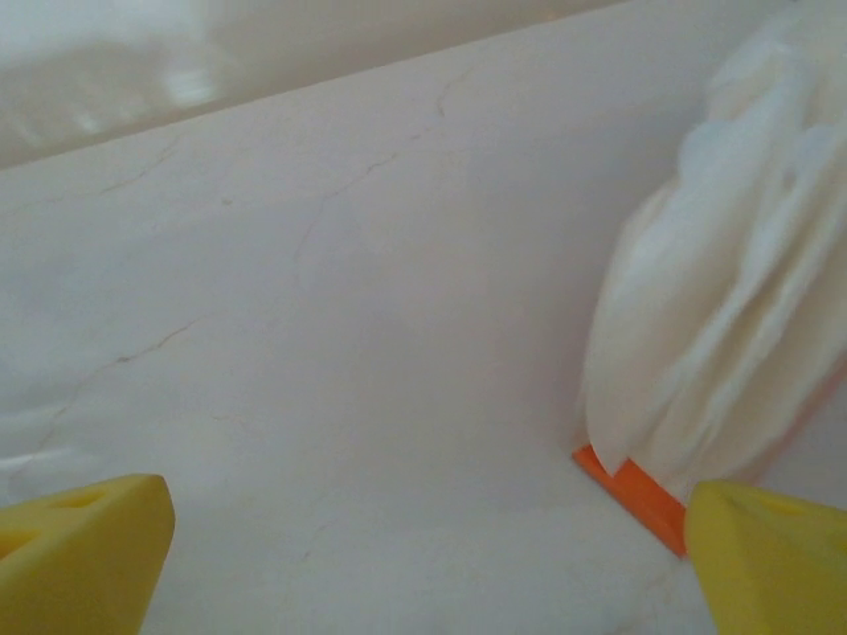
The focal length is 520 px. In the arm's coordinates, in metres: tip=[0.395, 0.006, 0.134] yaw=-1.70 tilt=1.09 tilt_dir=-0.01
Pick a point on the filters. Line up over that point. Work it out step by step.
Filters: pixel (743, 319)
Where the gripper would land: (494, 592)
Error right in the image ≈ 0.088 m
Error up in the image ≈ 0.065 m
Image right, in the arm's axes = (cos(yaw), sin(yaw)) = (cos(-1.70), sin(-1.70)) = (-0.129, -0.992)
Image up, in the arm's axes = (-sin(yaw), cos(yaw)) = (0.992, -0.129)
Move = error right × image right + error up × image up = 0.088 × (-0.129, -0.992) + 0.065 × (0.992, -0.129) = (0.053, -0.096) m
Goal = tip + move = (0.395, 0.006) + (0.053, -0.096) = (0.448, -0.090) m
Distance to move = √(0.053² + (-0.096)²) = 0.110 m
Lined up already (within 0.02 m)? 0.110 ≥ 0.02, so no
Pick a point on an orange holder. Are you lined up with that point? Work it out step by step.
Orange holder: pixel (637, 491)
Where the gripper would land: (494, 592)
Error right in the image ≈ 0.057 m
Error up in the image ≈ 0.032 m
Image right, in the arm's axes = (cos(yaw), sin(yaw)) = (cos(-1.70), sin(-1.70)) = (-0.129, -0.992)
Image up, in the arm's axes = (-sin(yaw), cos(yaw)) = (0.992, -0.129)
Move = error right × image right + error up × image up = 0.057 × (-0.129, -0.992) + 0.032 × (0.992, -0.129) = (0.024, -0.061) m
Goal = tip + move = (0.395, 0.006) + (0.024, -0.061) = (0.419, -0.055) m
Distance to move = √(0.024² + (-0.061)²) = 0.066 m
Lined up (within 0.02 m)? 0.066 ≥ 0.02, so no
